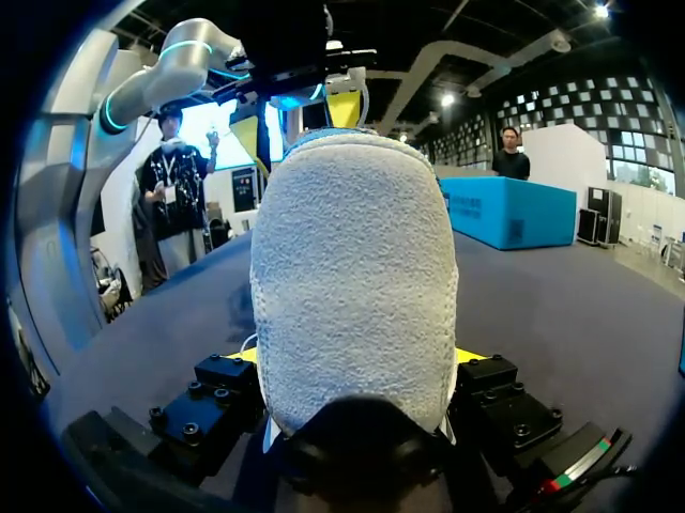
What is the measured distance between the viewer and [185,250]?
113.8 centimetres

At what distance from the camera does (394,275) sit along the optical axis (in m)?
0.059

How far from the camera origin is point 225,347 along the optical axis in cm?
15.7

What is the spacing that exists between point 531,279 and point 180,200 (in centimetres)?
161.0

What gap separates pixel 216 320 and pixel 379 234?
21.9 centimetres

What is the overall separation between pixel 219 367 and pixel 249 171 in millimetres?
5149

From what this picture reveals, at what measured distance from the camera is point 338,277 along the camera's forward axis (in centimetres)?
5.9

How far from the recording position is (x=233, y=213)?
413.4 cm

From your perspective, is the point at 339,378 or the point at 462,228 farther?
the point at 462,228

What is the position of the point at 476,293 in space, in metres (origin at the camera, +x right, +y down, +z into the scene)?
(0.137, 0.035, 0.231)

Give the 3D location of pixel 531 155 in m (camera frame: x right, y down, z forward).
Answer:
(4.368, -2.694, 3.913)

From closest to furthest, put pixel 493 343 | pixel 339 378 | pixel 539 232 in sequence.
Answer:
pixel 339 378, pixel 493 343, pixel 539 232

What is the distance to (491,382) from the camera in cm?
6.3

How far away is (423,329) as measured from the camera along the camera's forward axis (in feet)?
0.188

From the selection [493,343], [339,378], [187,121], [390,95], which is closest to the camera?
[339,378]

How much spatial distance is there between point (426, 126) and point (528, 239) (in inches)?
282.89

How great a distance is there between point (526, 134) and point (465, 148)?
6.607 feet

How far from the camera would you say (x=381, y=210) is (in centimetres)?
6.0

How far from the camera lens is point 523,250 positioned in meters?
0.363

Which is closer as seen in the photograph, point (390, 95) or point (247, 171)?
point (247, 171)

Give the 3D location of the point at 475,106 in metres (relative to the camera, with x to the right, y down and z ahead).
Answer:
(3.410, -4.512, 4.663)

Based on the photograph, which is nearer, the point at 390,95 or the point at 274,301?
the point at 274,301

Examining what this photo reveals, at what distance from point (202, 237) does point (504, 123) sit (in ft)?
22.630
